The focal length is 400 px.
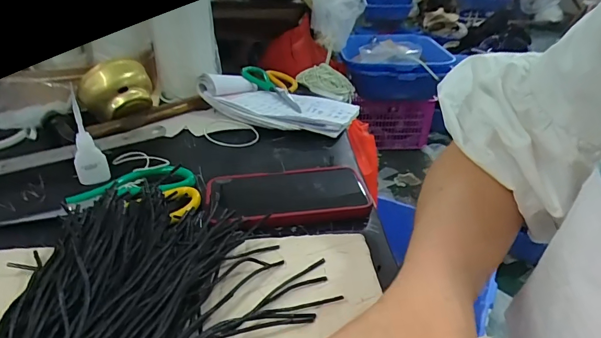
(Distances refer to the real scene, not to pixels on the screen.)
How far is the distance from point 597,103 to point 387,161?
2.006 meters

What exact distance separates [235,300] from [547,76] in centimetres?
25.8

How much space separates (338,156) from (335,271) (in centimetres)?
22.5

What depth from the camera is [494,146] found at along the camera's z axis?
0.276 meters

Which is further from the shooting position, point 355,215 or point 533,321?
point 355,215

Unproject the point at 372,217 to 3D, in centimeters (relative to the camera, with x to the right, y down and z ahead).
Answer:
(7.2, 4.9, 40.0)

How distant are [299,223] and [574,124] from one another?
0.771ft

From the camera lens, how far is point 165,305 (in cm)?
23.8

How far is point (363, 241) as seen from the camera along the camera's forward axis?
13.09 inches

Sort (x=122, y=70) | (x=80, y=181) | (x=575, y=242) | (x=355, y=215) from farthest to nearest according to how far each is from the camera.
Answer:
(x=122, y=70) > (x=80, y=181) > (x=355, y=215) > (x=575, y=242)

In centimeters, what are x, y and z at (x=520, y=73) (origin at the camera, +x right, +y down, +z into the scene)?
(15.5, -6.7, 28.2)

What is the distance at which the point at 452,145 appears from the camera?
0.319m

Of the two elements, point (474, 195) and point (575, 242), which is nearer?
point (575, 242)

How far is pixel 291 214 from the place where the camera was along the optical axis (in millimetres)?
383

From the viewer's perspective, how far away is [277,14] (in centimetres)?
169.2

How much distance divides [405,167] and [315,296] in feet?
6.563

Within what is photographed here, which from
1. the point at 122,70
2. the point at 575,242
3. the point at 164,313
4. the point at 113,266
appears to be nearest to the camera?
the point at 575,242

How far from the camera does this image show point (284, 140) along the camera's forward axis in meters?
0.543

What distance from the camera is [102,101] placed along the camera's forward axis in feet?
1.801

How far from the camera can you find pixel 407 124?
2413mm

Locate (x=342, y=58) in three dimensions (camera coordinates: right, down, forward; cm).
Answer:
(19.5, -51.5, 187.2)

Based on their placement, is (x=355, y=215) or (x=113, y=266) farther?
(x=355, y=215)

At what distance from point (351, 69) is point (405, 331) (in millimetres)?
1900
